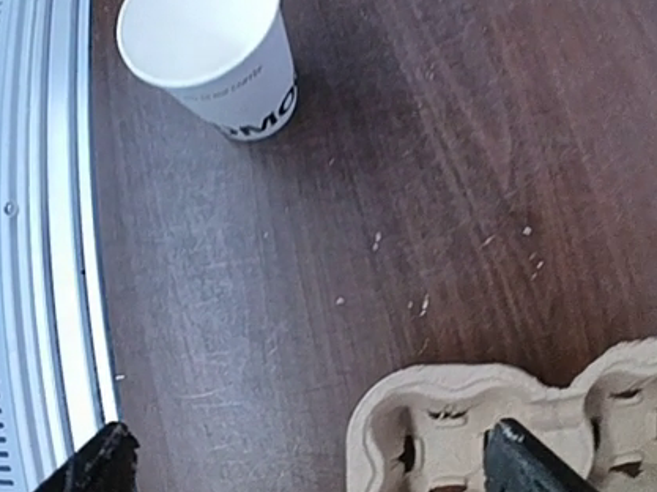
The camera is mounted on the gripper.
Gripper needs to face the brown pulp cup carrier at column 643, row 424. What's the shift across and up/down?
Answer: Right by 19.9cm, then down by 14.9cm.
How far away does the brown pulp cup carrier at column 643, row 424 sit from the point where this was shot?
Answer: 24.6cm.
